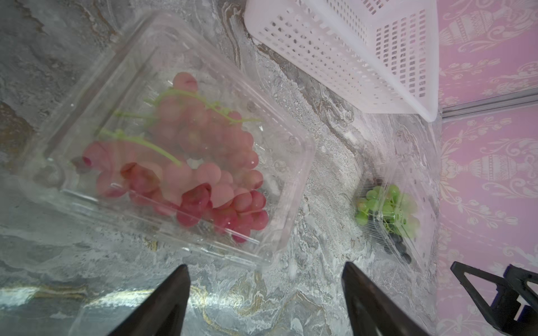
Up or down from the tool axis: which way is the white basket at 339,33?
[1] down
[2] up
2

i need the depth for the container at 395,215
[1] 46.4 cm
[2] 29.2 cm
2

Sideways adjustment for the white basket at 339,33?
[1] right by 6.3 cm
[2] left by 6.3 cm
1

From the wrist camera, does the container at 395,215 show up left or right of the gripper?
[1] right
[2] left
1

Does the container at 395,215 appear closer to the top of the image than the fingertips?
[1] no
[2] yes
2

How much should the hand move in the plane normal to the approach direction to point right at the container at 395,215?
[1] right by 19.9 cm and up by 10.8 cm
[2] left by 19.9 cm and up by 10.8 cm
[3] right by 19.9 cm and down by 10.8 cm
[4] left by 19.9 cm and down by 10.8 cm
3

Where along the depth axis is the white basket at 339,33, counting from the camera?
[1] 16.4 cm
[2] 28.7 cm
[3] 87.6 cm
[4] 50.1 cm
1

